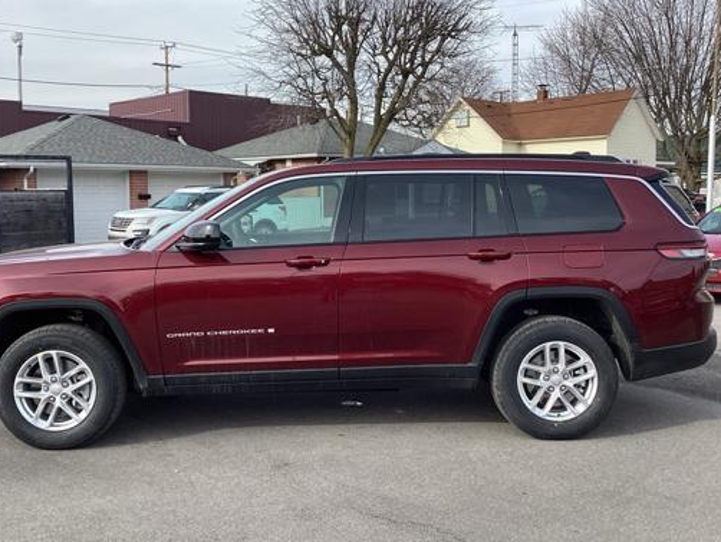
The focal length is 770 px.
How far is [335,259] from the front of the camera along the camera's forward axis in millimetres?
4889

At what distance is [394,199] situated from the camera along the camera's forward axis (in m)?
5.07

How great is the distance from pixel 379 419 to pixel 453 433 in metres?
0.58

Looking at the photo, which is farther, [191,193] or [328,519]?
[191,193]

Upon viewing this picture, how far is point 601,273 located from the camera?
503cm

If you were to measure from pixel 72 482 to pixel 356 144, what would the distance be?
28833 mm

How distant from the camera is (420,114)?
25.6 m

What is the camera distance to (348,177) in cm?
508

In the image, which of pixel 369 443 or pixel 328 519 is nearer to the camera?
pixel 328 519

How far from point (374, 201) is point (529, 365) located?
4.81 ft

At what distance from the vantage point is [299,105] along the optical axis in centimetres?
2507

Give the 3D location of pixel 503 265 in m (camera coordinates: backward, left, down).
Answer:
(-4.99, -0.92, -0.04)

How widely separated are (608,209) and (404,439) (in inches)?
80.4

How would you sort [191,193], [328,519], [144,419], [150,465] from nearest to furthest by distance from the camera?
[328,519] → [150,465] → [144,419] → [191,193]

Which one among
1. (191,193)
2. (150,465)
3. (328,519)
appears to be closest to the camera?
(328,519)

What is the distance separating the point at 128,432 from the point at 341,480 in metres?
1.70

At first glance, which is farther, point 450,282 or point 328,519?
point 450,282

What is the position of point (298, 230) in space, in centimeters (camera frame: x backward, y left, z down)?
(-499, 40, -26)

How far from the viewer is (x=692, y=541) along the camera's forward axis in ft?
12.3

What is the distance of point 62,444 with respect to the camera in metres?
4.90

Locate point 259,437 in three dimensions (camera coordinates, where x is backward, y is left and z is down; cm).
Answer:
(-516, 67, 110)

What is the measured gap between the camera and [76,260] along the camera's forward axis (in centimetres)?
487

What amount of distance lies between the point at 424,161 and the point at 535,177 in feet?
2.46
